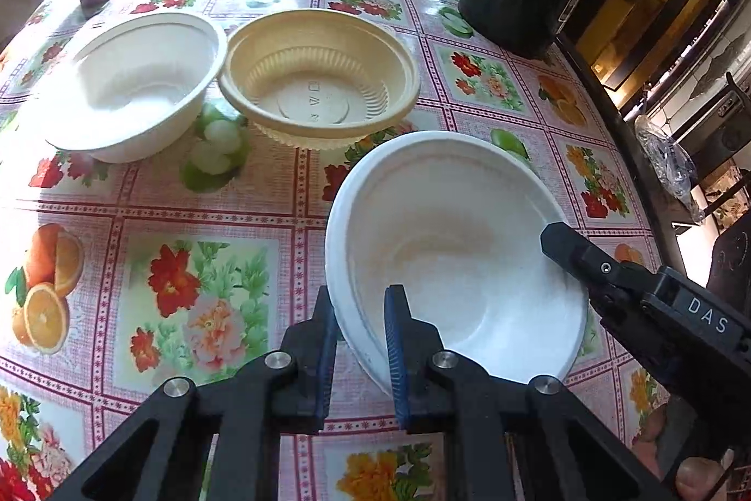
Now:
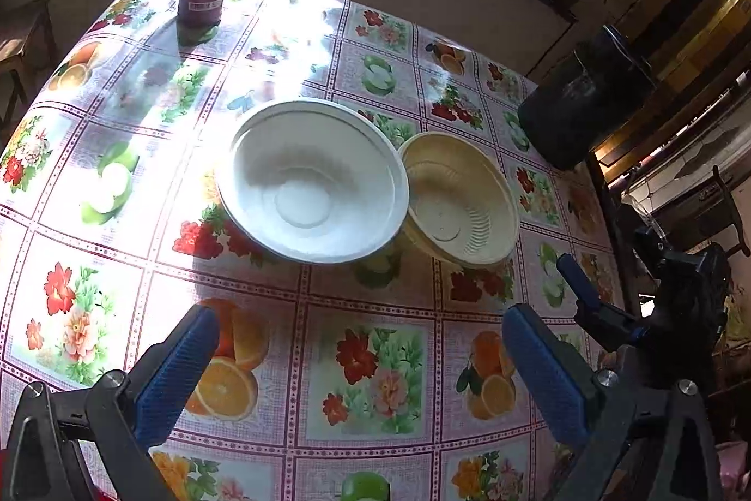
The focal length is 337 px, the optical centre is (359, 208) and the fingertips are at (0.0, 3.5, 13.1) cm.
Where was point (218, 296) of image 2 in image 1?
[52, 221]
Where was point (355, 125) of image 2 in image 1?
[185, 23]
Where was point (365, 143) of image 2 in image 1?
[194, 34]
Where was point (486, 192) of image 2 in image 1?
[378, 62]
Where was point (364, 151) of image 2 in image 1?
[194, 42]
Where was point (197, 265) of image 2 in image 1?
[42, 195]
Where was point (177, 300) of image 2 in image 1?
[22, 231]
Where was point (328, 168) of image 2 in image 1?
[171, 76]
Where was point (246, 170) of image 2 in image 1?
[91, 97]
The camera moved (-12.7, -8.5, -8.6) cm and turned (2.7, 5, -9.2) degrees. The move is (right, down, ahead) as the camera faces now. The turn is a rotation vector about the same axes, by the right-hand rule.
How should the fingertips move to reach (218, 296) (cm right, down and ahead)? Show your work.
Same point in image 1: (52, 221)
Lens distortion: too large to triangulate
Depth by eye: about 22.9 cm
Right of the camera: about -10.5 cm
Down from the camera: about 6.5 cm
Offset = (right, down, depth) - fingertips = (-10.5, 6.5, 22.9) - (0.0, 3.5, 13.1) = (-10.5, 3.0, 9.8) cm
Between the fingers? no
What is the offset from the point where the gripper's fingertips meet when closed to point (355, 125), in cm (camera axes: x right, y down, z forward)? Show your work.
Same point in image 1: (185, 23)
Lens distortion: too large to triangulate
Depth by eye: about 29.3 cm
Right of the camera = (x - centre x) * depth / focal length = (355 - 359) * 29.3 / 337 = -0.3 cm
Down from the camera = (y - centre y) * depth / focal length = (125 - 208) * 29.3 / 337 = -7.2 cm
Offset = (right, down, depth) - fingertips = (-0.3, -7.2, 29.3) - (0.0, 3.5, 13.1) = (-0.3, -10.7, 16.2) cm
Between the fingers? no
